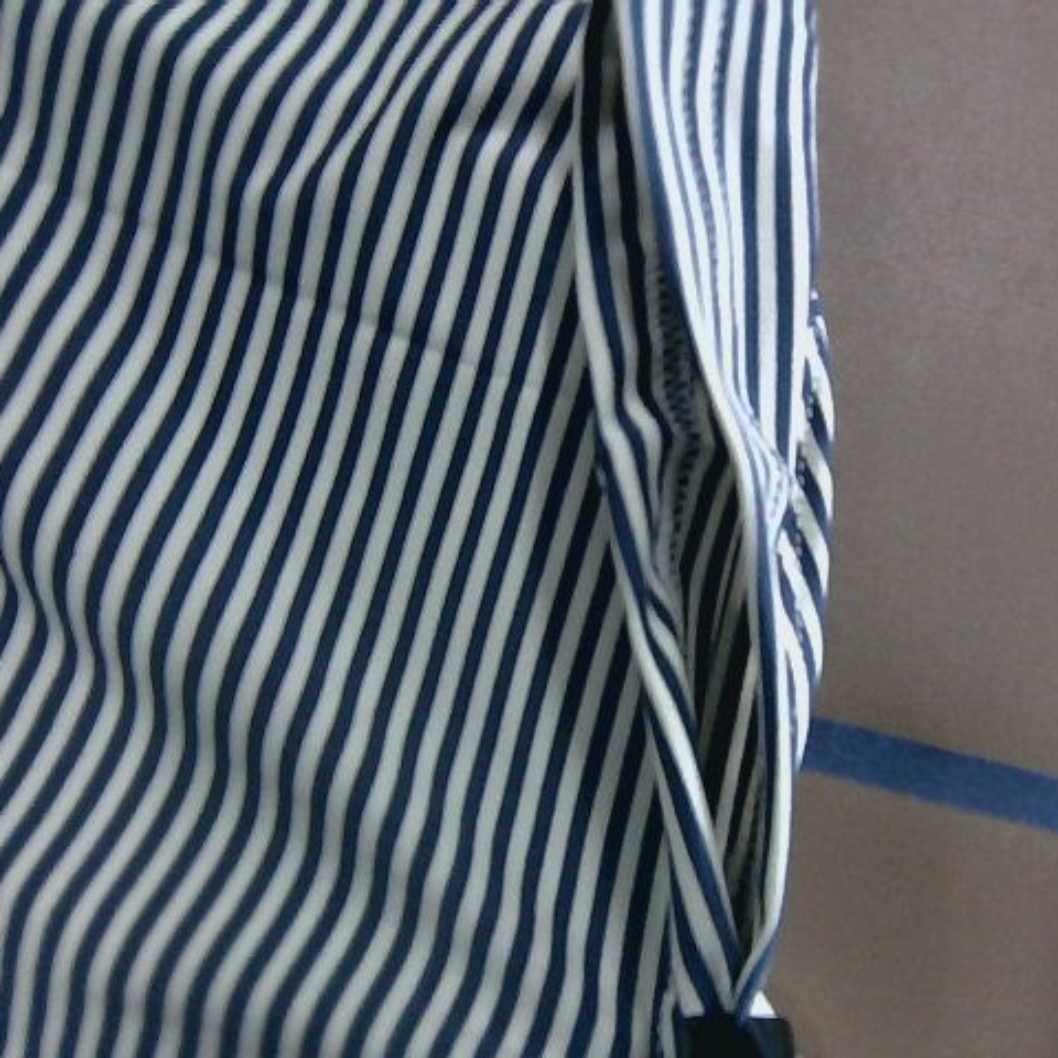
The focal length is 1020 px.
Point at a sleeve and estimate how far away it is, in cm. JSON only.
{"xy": [695, 109], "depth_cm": 18.0}
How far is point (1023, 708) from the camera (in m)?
0.19
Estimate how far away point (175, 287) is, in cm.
18.2
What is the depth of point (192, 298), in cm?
18.2
